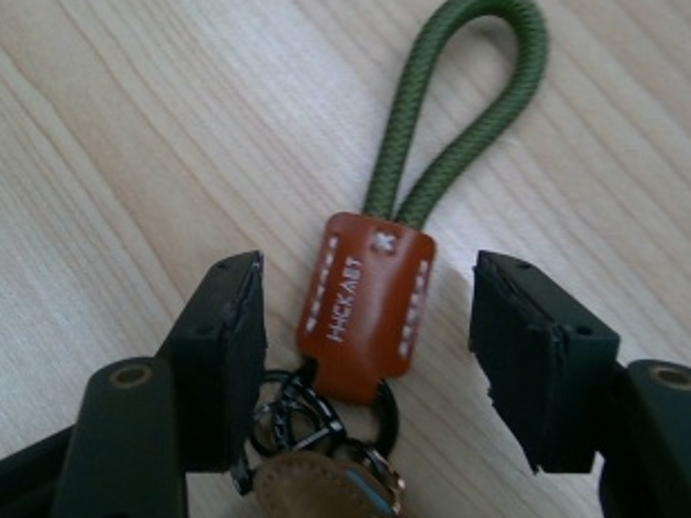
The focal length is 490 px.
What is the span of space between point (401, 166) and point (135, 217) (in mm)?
66

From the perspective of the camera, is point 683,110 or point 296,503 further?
point 683,110

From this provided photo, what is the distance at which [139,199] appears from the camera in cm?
11.8

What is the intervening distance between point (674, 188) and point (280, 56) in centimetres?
10.3

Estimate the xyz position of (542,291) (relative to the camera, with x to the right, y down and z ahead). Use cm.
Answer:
(3.2, 0.5, 7.9)

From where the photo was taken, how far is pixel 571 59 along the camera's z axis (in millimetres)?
125

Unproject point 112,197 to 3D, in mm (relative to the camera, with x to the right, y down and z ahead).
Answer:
(-58, -15, 118)

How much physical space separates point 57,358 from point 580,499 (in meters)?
0.12

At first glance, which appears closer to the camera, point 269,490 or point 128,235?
point 269,490

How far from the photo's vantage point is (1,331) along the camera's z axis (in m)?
0.11

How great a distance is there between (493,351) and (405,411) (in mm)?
34

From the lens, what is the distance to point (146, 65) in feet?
0.41

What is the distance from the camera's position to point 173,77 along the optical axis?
12.3cm

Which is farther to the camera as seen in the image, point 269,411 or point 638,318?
point 638,318

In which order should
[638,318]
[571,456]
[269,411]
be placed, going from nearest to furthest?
[571,456] → [269,411] → [638,318]

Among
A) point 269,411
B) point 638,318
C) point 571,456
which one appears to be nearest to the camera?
point 571,456

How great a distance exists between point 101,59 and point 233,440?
10.5 centimetres

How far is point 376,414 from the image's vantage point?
0.365 ft

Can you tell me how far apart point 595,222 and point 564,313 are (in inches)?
2.23

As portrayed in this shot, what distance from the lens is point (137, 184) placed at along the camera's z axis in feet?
0.39

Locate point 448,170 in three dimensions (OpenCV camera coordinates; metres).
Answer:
(0.024, -0.021, 0.115)

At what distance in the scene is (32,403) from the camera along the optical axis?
11.1 centimetres

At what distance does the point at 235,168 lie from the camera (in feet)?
0.39
